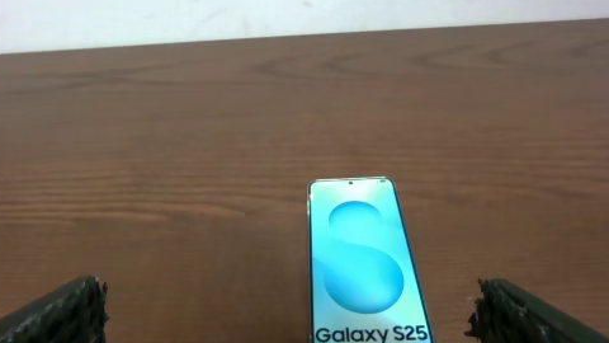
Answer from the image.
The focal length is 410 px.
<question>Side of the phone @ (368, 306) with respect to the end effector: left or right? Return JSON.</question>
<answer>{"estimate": "right"}</answer>
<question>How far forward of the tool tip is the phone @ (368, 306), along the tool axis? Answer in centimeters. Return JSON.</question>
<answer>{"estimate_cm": 11.3}</answer>
